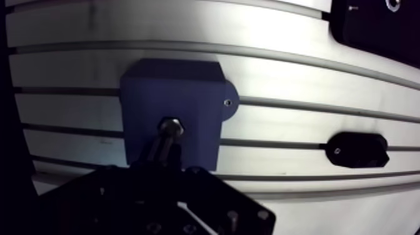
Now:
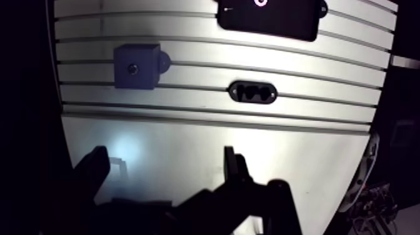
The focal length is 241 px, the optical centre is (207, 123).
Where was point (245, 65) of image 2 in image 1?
[355, 107]
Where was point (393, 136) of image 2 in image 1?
hidden
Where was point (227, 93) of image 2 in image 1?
[322, 152]
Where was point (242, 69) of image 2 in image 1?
[346, 112]
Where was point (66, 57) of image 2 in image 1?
[29, 80]
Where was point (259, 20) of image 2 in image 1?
[384, 33]
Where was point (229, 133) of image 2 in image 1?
[313, 208]
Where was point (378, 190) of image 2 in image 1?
hidden
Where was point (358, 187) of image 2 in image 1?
out of view
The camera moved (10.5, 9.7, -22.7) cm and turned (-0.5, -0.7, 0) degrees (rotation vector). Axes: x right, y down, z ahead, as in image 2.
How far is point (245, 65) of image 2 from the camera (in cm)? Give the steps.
Same point in image 1: (355, 107)
Lens distortion: too large to triangulate
Depth ≈ 47.8 cm
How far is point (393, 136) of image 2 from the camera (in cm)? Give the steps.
Same point in image 1: hidden, so can't triangulate
Depth ≈ 167.4 cm
